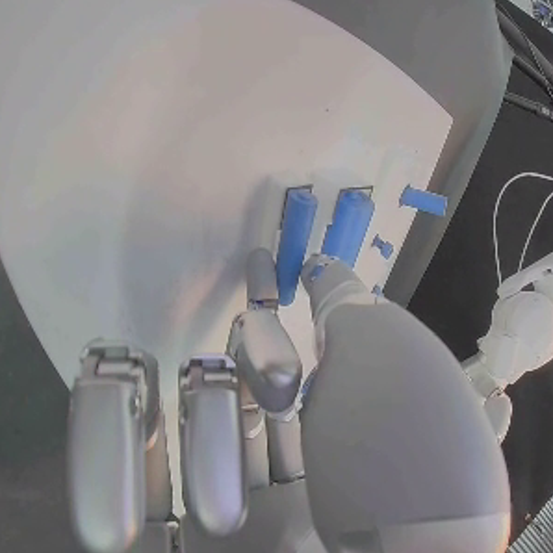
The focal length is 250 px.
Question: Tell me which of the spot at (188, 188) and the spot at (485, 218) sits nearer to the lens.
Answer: spot at (188, 188)

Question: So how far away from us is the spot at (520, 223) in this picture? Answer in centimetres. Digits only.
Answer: 43.1

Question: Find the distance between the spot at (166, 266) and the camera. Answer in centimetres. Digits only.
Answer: 10.6

